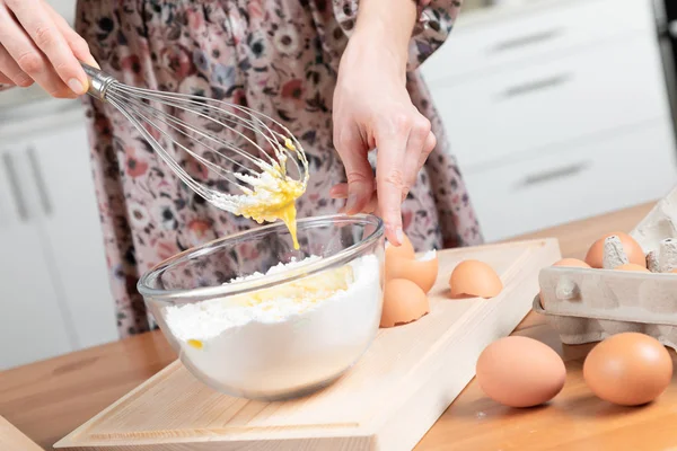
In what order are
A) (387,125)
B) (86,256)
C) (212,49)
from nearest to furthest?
1. (387,125)
2. (212,49)
3. (86,256)

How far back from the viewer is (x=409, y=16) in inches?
40.6

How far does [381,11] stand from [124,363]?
0.53m

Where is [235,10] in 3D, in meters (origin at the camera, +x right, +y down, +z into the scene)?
(-0.15, -0.30, 1.19)

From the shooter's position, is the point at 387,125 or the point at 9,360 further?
the point at 9,360

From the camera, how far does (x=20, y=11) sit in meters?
0.74

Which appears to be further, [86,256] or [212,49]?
[86,256]

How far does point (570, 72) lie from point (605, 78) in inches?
5.3

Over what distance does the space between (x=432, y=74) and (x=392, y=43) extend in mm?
1823

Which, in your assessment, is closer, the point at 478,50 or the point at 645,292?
the point at 645,292

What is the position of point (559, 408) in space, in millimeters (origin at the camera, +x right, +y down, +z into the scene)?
(168, 140, 646)

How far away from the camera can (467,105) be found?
109 inches

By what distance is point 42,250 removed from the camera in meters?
2.70

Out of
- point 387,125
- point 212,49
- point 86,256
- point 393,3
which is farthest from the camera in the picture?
point 86,256

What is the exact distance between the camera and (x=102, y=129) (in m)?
1.29

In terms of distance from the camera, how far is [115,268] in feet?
4.31

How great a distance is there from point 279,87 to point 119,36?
0.80 feet

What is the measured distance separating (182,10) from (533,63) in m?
1.82

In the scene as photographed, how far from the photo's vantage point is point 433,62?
271 centimetres

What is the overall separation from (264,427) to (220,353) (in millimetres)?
71

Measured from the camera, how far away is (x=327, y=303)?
27.3 inches

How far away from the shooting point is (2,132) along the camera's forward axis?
8.45 feet

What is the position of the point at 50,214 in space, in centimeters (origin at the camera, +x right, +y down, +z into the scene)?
(-91, -3, 267)
